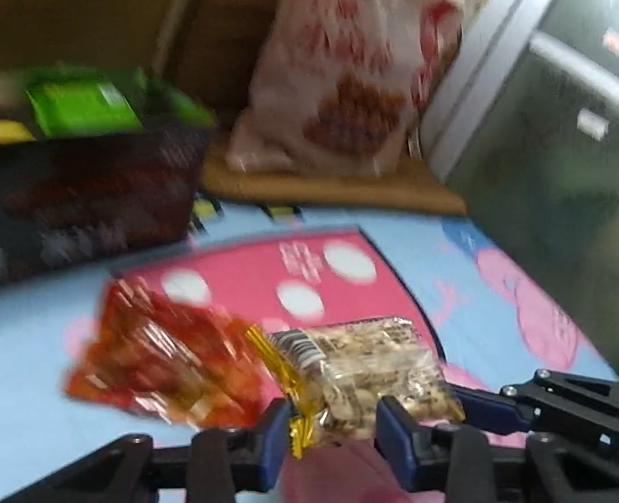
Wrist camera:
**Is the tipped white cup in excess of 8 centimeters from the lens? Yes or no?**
I can't tell, because I don't see any tipped white cup.

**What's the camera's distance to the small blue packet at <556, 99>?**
I don't see any small blue packet in this image.

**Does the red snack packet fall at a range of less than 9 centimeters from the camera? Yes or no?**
No.

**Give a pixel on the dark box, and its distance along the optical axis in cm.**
<33, 222>, 18.4 centimeters

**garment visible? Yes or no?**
No.

